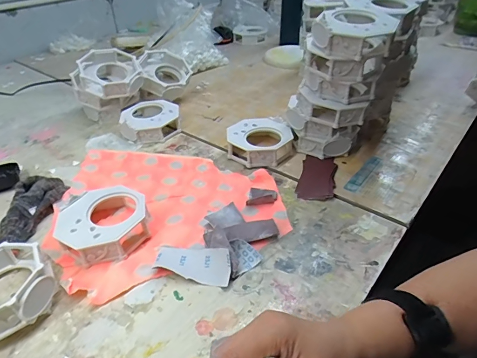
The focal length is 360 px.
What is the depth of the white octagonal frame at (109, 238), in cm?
48.5
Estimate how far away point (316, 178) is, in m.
0.58
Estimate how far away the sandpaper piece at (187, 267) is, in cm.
44.1
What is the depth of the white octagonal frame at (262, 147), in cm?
64.7
